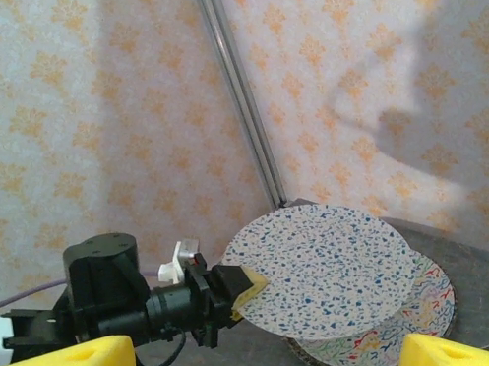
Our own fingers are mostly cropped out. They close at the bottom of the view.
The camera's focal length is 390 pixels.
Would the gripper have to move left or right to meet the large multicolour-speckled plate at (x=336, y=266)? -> Right
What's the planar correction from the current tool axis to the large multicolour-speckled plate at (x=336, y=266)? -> Right 9.3 centimeters / down 21.6 centimeters
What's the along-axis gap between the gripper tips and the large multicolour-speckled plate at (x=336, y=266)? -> About 35.2 centimeters
